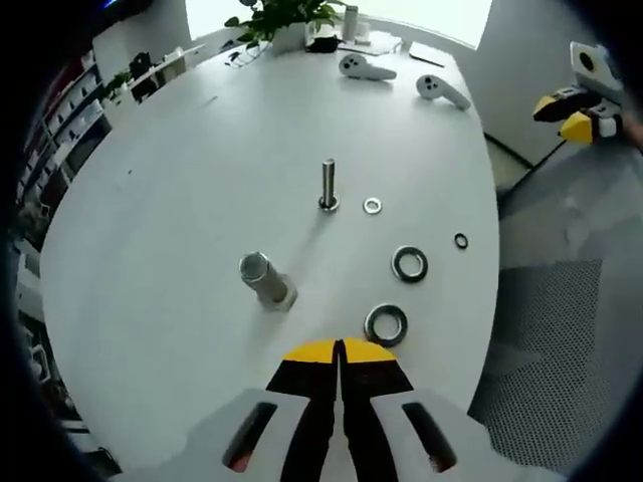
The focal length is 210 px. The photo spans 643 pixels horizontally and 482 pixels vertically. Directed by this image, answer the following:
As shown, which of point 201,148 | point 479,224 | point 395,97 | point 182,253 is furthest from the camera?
point 395,97

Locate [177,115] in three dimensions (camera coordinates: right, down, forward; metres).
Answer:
(-0.360, -0.296, 0.318)

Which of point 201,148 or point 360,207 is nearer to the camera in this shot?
point 360,207

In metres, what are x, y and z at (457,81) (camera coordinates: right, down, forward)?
(0.435, -0.579, 0.490)

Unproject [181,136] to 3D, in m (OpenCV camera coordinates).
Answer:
(-0.280, -0.199, 0.275)

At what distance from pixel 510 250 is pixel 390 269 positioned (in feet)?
0.59

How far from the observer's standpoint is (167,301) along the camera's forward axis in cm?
15.7

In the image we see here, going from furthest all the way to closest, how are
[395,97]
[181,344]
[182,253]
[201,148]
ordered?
[395,97]
[201,148]
[182,253]
[181,344]

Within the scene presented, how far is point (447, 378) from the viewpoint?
5.56 inches

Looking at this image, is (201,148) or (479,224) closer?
(479,224)

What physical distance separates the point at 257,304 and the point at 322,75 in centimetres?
49.5

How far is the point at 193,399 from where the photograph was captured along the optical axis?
0.395 ft

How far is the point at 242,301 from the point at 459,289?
0.20m

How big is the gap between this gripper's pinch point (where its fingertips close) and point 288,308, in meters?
0.05

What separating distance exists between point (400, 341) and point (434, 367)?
4.2cm

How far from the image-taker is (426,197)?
0.22 m

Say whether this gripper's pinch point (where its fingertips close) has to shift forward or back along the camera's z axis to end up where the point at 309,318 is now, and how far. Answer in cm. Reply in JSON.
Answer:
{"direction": "forward", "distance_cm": 3.9}

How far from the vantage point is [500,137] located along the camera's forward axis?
1.46 m

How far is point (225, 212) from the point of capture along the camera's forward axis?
20.3cm

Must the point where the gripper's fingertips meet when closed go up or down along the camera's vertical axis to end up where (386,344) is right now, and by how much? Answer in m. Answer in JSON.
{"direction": "down", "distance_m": 0.030}

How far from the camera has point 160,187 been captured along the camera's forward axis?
0.722 ft

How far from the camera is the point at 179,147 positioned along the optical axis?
0.26 m

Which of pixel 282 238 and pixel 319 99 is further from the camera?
pixel 319 99

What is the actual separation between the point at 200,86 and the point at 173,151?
361 mm

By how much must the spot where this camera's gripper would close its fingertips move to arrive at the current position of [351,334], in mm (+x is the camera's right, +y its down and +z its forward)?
(16, 21, 35)

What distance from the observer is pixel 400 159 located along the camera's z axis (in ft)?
0.82

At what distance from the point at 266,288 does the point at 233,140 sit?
24.9 centimetres
